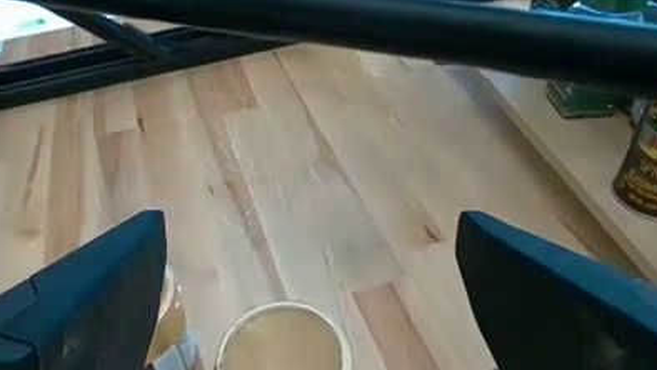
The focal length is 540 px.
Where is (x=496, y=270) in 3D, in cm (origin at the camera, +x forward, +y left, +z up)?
(9.6, -2.8, -1.4)

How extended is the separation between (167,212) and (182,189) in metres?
0.030

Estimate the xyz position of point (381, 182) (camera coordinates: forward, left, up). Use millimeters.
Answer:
(481, -44, 3)

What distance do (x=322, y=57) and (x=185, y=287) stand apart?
34.4 centimetres

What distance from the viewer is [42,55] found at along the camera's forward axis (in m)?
0.626

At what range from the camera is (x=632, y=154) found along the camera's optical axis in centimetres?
37.8

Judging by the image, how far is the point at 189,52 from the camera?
2.056 feet

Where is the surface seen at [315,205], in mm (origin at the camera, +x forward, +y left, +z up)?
(462, 12, -17)

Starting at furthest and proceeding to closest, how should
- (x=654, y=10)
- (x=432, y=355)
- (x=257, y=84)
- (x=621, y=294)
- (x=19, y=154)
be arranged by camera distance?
(x=257, y=84) > (x=19, y=154) > (x=654, y=10) > (x=432, y=355) > (x=621, y=294)

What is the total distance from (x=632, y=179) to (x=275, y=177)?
0.269 meters

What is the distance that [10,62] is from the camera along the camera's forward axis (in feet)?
2.097

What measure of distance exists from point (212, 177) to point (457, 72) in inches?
11.72

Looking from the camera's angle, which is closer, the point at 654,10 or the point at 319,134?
the point at 654,10

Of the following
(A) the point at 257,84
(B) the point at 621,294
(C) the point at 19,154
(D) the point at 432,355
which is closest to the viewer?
(B) the point at 621,294

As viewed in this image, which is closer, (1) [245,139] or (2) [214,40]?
(1) [245,139]

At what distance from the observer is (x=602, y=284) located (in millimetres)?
79

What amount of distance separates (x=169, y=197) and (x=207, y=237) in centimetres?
6.4

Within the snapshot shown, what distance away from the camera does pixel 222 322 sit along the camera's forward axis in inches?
14.98

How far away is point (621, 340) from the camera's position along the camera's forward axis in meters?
0.070

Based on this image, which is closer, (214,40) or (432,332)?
(432,332)

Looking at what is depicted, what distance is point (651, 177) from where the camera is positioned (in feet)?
1.206

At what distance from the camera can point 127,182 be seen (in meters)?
0.487

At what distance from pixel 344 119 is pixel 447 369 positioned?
0.270m
